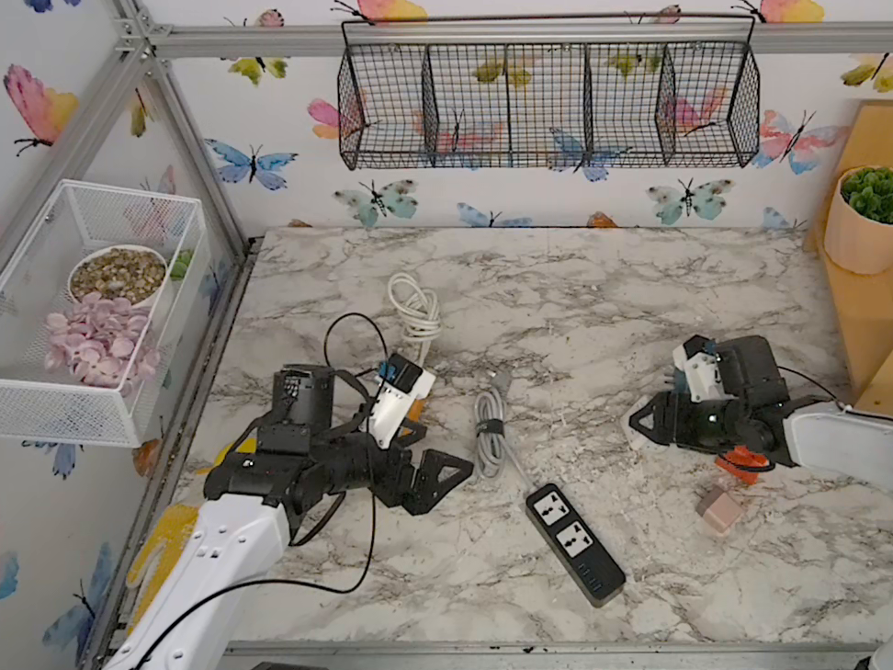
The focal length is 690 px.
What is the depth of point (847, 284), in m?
1.07
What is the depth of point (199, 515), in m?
0.54
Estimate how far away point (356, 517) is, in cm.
91.7
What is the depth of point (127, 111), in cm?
96.5
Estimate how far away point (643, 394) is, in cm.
103.3
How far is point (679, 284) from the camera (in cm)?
117.5
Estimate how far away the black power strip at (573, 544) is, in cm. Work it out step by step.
Edge pixels: (528, 490), (618, 597)
Real size ≈ 16.8 cm
Size in pixels = √((618 − 528)² + (597 − 490)²) = 140 px
Distance = focal length × real size ÷ size in pixels = 690 × 16.8 ÷ 140 = 82.8 cm
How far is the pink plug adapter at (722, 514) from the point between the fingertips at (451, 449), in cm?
36.9
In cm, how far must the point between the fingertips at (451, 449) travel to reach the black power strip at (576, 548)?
20.9
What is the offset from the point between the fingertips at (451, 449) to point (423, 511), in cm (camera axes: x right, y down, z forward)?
-1.7, 4.4, -9.3
